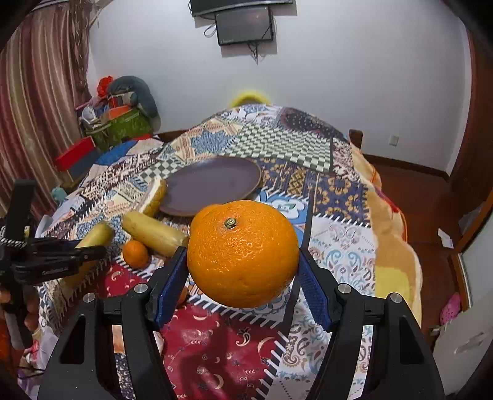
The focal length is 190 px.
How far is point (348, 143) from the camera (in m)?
0.51
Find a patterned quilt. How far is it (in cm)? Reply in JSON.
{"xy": [266, 352], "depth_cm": 13.0}
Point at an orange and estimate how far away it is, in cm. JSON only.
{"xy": [242, 256], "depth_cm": 8.5}
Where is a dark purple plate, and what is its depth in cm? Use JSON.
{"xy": [219, 179], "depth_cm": 35.7}
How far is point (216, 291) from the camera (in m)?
0.09
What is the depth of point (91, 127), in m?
1.27
